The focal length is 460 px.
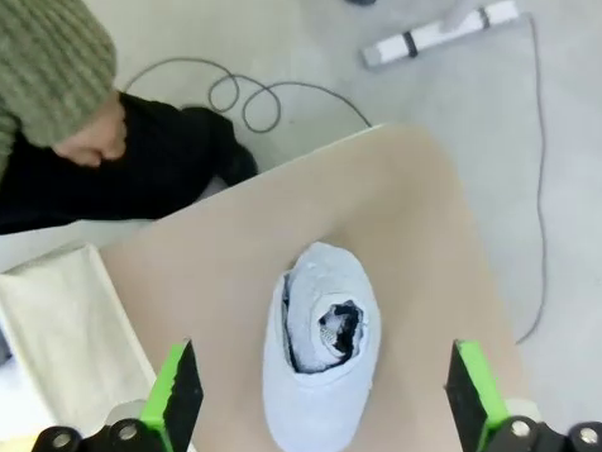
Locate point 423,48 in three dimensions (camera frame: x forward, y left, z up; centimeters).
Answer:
(118.7, -33.8, 49.5)

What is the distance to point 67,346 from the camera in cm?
32.0

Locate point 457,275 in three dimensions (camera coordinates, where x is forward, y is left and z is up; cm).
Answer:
(36.6, -13.0, -4.1)

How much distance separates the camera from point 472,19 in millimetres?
1160

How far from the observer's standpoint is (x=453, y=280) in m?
0.367

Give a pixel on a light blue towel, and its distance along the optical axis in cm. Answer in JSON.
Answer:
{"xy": [319, 364], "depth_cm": 20.3}

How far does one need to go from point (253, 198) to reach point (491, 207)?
1020 millimetres

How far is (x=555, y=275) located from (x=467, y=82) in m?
0.622

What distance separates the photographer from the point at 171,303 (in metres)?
0.403

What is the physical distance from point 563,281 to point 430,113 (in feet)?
2.103

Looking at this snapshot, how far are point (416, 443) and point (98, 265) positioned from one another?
34.2cm

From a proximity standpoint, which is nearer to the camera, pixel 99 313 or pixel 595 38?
pixel 99 313

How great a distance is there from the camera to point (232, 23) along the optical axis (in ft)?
4.178

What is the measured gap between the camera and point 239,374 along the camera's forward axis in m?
0.403

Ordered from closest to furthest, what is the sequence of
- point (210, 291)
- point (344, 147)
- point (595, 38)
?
point (344, 147) < point (210, 291) < point (595, 38)

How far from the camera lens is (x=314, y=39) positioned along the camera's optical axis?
1.246m

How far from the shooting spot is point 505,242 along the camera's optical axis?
4.024 feet

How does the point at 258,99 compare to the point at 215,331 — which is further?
the point at 258,99
